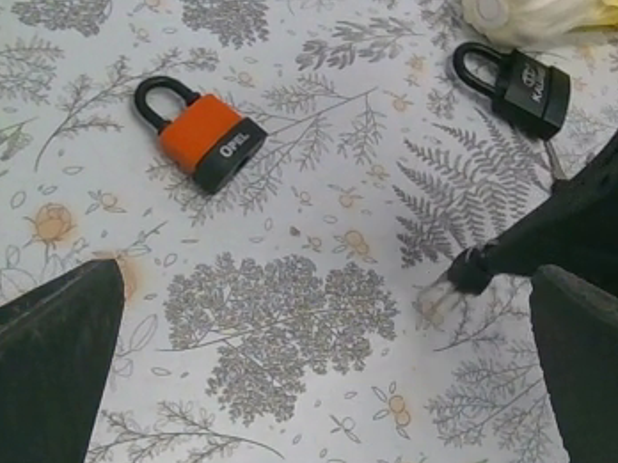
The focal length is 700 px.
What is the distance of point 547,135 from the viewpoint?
487mm

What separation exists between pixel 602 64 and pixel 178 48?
1.180ft

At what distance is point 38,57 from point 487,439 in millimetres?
324

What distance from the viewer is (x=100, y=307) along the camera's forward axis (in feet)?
0.460

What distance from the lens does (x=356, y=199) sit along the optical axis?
1.374ft

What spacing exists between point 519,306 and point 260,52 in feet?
0.747

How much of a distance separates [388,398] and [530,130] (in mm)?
227

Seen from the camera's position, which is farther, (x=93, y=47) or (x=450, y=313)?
(x=450, y=313)

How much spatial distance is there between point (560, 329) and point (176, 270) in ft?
0.841

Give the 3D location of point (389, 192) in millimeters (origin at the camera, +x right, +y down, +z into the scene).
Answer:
(50, -24, 430)

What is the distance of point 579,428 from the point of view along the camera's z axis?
120mm

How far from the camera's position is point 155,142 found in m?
0.382

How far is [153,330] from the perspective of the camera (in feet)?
1.130

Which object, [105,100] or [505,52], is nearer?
[105,100]

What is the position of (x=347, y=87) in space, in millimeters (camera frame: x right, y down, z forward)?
(25, -94, 449)

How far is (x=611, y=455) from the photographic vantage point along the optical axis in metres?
0.108

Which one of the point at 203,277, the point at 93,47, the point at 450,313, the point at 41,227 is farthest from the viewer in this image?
the point at 450,313

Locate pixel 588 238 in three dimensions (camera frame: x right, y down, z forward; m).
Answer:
(0.127, 0.003, 0.311)

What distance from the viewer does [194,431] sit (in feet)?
1.097

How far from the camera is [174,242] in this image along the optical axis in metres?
0.366

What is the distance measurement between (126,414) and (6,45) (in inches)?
8.00

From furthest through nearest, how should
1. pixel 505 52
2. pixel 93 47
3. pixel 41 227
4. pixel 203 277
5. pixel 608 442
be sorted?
pixel 505 52, pixel 93 47, pixel 203 277, pixel 41 227, pixel 608 442

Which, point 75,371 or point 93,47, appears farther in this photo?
point 93,47
